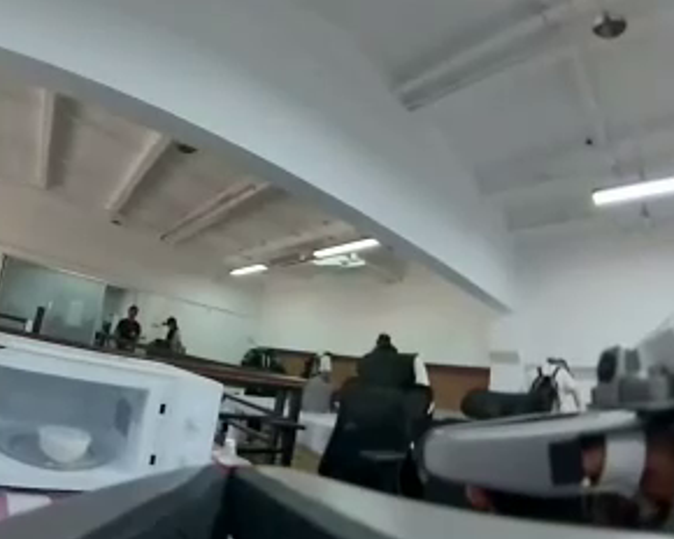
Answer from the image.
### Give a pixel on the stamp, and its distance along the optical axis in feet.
I'd need a view that shows the stamp, and this one doesn't.

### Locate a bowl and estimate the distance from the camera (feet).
[66, 444], 1.4 ft

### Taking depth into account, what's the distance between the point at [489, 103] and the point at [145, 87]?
9.6 ft

